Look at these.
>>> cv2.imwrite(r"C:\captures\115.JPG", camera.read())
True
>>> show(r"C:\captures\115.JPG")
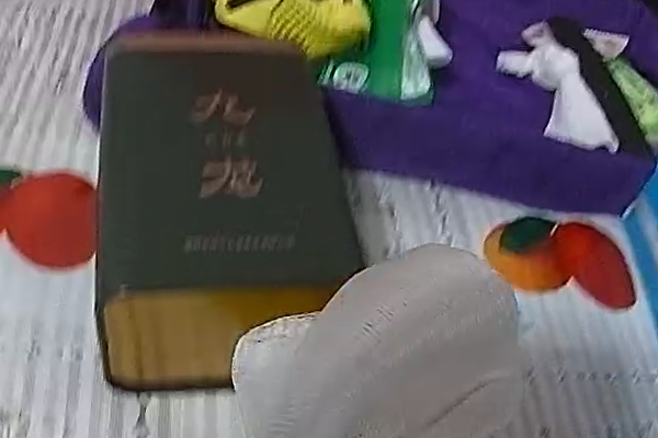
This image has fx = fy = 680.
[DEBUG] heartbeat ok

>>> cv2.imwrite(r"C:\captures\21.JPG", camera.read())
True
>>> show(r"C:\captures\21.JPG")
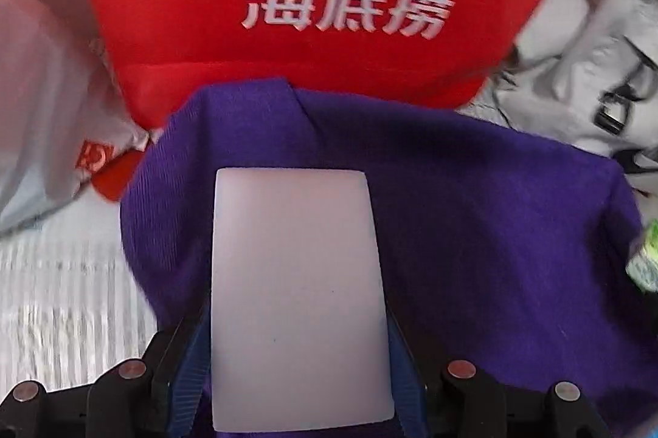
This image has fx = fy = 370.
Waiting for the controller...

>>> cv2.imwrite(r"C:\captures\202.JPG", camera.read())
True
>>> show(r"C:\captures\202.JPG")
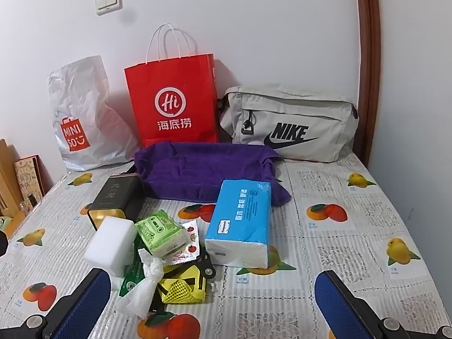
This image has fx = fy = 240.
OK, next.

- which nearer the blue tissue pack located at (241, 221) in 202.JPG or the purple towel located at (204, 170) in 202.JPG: The blue tissue pack
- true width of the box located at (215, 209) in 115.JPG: 77 millimeters
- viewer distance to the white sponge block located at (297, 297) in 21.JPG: 100 millimeters
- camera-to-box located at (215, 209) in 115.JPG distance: 195 millimeters
